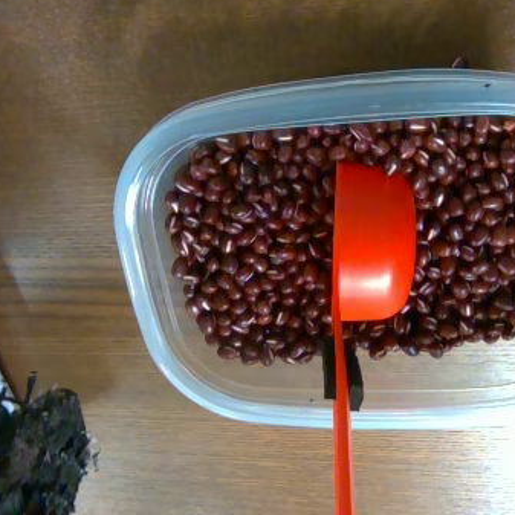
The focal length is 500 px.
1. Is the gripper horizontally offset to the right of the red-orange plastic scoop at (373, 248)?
no
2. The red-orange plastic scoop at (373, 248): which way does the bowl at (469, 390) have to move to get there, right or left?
left
